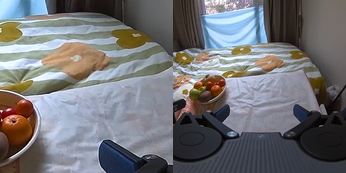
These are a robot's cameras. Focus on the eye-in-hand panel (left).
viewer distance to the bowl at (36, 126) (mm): 406
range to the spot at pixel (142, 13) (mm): 1478
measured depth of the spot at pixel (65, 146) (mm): 416
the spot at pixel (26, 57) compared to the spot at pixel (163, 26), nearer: spot at pixel (26, 57)
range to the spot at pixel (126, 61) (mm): 1044
